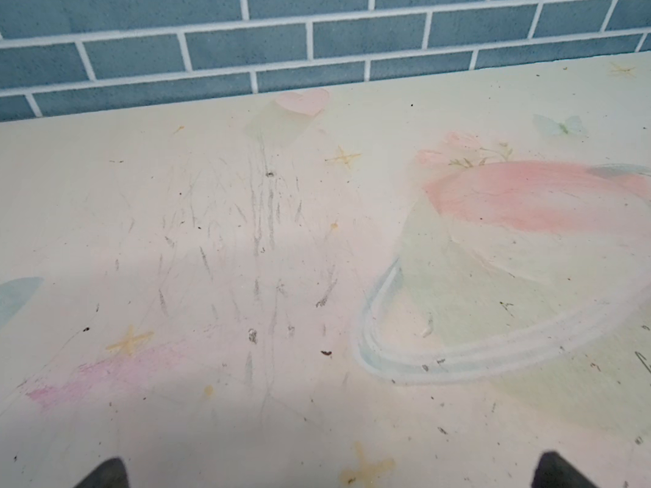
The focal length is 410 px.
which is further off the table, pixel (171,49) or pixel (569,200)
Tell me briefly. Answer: It's pixel (171,49).
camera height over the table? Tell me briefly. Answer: It's 7.6 in up.
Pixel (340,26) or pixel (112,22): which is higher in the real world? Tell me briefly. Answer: Pixel (112,22) is higher.
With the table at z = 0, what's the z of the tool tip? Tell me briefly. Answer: I'd estimate 3.6 in.
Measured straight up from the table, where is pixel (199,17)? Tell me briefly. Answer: It's 2.3 in up.
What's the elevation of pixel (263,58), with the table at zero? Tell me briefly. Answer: Its height is 0.7 in.
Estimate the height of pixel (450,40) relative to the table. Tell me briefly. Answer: Its height is 0.7 in.
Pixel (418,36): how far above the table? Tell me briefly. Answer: Its height is 1.0 in.
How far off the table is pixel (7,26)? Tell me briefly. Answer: Its height is 2.5 in.
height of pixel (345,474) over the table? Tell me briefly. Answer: Its height is 0.0 in.
